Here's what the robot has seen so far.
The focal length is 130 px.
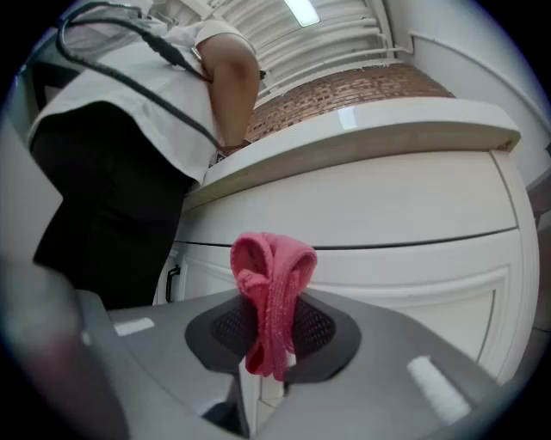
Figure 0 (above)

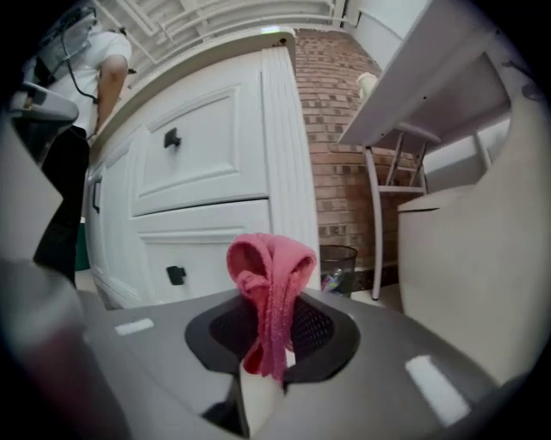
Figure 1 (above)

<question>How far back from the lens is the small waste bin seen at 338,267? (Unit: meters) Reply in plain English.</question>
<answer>About 0.395 meters.</answer>
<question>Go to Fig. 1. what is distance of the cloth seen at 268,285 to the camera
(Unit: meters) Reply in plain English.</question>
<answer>About 0.080 meters from the camera.</answer>
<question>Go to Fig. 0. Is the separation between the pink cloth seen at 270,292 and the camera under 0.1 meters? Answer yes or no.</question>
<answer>Yes</answer>
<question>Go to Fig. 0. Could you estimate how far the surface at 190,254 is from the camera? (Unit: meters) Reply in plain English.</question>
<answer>Maybe 0.263 meters.</answer>
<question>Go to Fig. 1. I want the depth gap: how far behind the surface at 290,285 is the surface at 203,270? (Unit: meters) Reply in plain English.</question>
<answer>Looks like 0.090 meters.</answer>
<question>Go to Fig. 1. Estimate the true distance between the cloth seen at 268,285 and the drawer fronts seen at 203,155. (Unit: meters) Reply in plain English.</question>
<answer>The distance is about 0.189 meters.</answer>
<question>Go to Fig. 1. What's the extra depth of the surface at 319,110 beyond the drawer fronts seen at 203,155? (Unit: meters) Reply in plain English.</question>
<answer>The surface at 319,110 is 0.435 meters farther back.</answer>
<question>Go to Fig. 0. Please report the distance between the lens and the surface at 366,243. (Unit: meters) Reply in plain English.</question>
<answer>Roughly 0.102 meters.</answer>
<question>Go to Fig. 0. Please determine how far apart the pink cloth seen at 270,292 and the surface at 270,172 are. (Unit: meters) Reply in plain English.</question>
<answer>About 0.140 meters apart.</answer>
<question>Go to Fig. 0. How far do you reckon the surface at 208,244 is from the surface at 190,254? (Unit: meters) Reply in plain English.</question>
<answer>0.077 meters</answer>
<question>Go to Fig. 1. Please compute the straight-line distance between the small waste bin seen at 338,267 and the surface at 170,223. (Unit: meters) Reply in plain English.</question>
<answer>Roughly 0.457 meters in a straight line.</answer>
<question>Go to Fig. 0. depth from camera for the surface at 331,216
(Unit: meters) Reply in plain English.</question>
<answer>Looks like 0.126 meters.</answer>
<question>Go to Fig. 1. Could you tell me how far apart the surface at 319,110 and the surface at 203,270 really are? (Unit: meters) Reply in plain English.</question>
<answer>That's roughly 0.903 meters.</answer>
